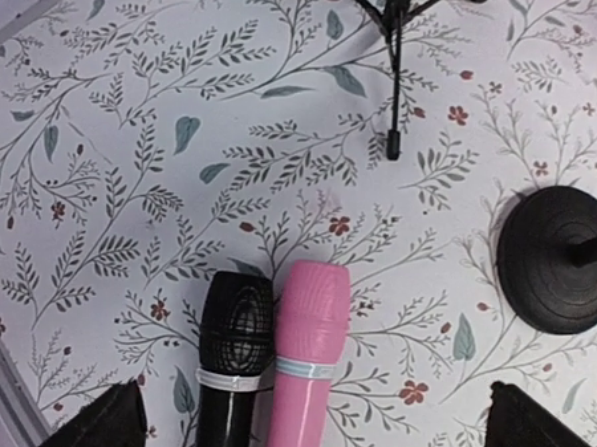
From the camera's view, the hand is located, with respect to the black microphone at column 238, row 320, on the right.
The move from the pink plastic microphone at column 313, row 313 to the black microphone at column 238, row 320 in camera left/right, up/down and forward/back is 0.043m left, 0.002m down and 0.010m back.
